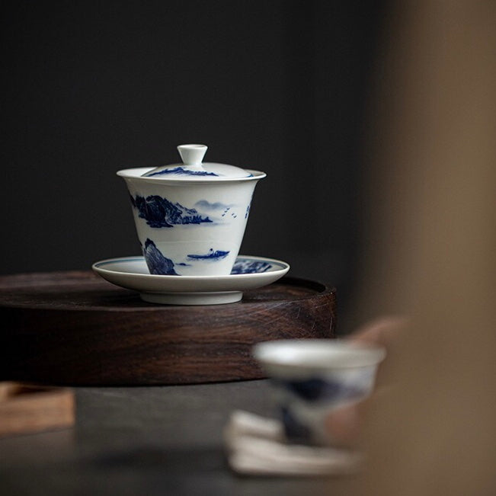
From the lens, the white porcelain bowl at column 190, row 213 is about 87.7 centimeters away.
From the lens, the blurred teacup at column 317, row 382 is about 65.9 centimeters away.
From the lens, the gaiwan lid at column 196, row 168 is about 88.5 centimeters away.
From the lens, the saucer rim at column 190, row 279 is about 85.3 centimeters away.
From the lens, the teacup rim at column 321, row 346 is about 69.7 centimeters away.
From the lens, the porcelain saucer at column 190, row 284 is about 85.6 centimeters away.
